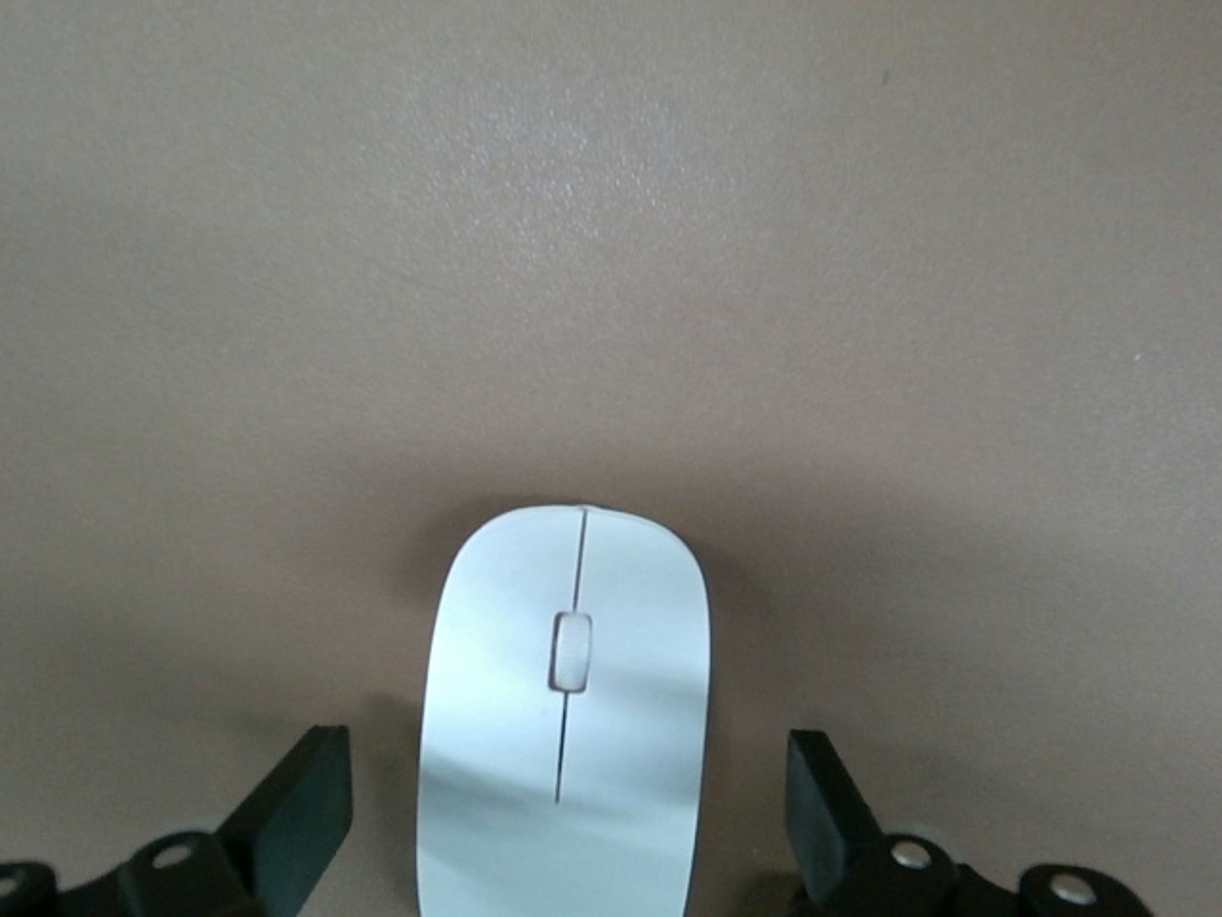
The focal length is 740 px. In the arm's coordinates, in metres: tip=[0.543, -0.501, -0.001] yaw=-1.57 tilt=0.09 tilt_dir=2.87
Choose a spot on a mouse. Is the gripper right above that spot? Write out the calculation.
Mouse: pixel (568, 717)
Going straight down, the gripper lands at: (570, 746)
Error right in the picture ≈ 0.001 m
Error up in the picture ≈ 0.014 m
Picture right, in the arm's axes = (cos(yaw), sin(yaw)) = (cos(-1.57), sin(-1.57)) = (0.001, -1.000)
Picture up, in the arm's axes = (-sin(yaw), cos(yaw)) = (1.000, 0.001)
Move = error right × picture right + error up × picture up = 0.001 × (0.001, -1.000) + 0.014 × (1.000, 0.001) = (0.014, -0.001) m
Goal = tip + move = (0.543, -0.501) + (0.014, -0.001) = (0.557, -0.502) m
Distance to move = √(0.014² + (-0.001)²) = 0.014 m
Lined up (within 0.02 m)? 0.014 < 0.02, so yes
